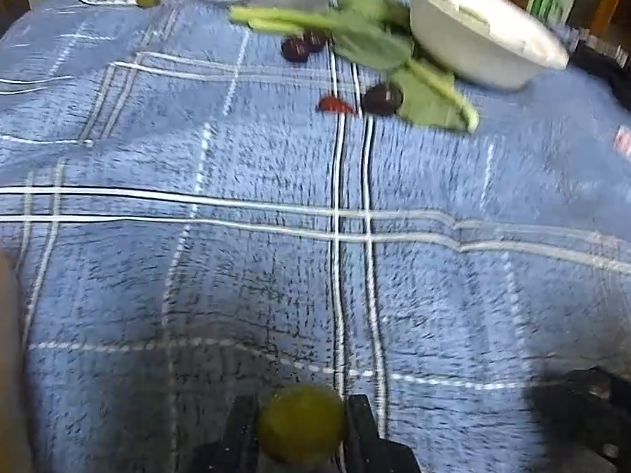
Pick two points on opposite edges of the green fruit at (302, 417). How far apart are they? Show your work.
Actual size ≈ 2.6 cm
Opposite edges: (302, 384), (302, 466)
Size in pixels = 466 - 384 = 82 px
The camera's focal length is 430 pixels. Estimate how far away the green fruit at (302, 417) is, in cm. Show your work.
Distance from the camera = focal length * actual size / size in pixels = 430 * 2.6 / 82 = 13.6 cm
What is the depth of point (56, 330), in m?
0.16
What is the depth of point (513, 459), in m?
0.15
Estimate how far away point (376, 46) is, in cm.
28.8
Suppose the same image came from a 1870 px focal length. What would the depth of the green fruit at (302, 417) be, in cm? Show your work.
Distance from the camera = focal length * actual size / size in pixels = 1870 * 2.6 / 82 = 59.3 cm
